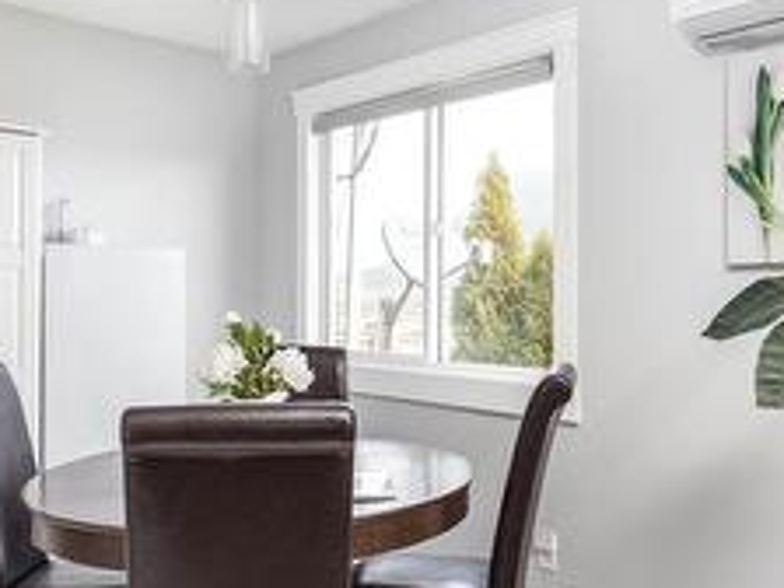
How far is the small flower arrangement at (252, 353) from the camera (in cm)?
219.9
